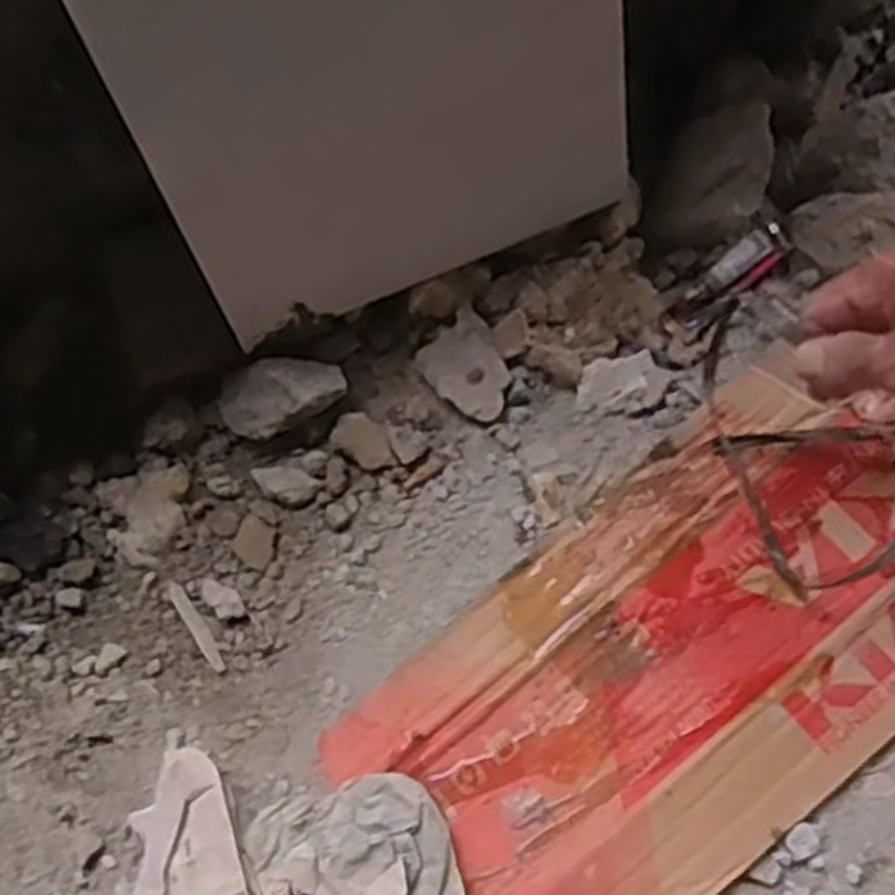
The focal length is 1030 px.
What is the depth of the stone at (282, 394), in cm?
61.2
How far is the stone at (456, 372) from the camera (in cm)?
61.8
